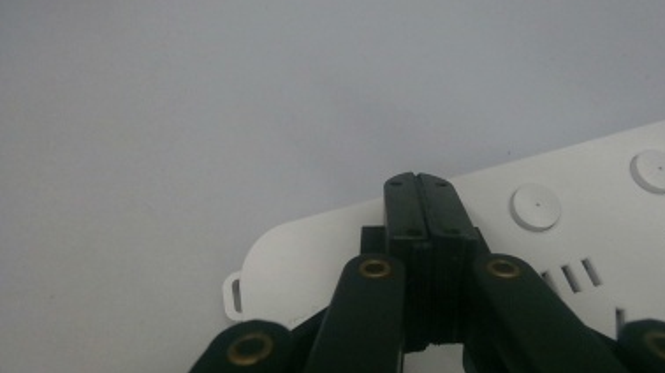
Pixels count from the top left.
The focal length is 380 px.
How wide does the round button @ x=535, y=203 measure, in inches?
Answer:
0.6
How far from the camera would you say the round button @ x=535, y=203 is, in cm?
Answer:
11.8
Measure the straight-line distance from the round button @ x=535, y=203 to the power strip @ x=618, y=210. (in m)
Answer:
0.027
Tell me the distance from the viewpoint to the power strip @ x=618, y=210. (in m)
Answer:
0.119
